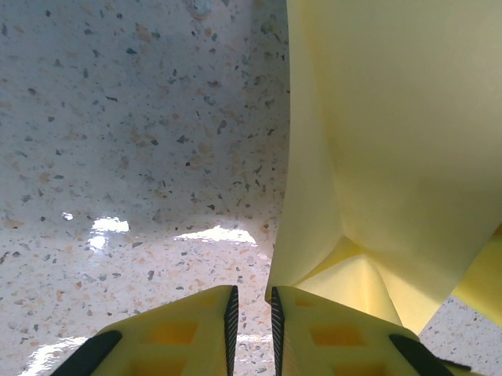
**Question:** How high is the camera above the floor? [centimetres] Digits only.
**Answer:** 10.3

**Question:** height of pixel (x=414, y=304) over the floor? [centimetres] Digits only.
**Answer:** 1.5

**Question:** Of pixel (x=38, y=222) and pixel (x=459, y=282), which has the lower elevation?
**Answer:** pixel (x=38, y=222)

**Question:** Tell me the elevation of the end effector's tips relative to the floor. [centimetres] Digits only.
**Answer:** 3.0

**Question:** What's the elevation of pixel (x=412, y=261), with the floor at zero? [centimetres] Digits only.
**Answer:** 1.6

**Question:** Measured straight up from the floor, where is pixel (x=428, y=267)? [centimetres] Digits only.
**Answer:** 1.9

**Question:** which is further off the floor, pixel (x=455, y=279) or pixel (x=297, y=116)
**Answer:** pixel (x=455, y=279)

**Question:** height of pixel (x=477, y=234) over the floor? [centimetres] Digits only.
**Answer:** 2.1

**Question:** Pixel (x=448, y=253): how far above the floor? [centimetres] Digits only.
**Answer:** 2.1

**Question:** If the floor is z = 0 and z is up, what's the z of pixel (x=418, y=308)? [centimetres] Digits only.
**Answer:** 1.6

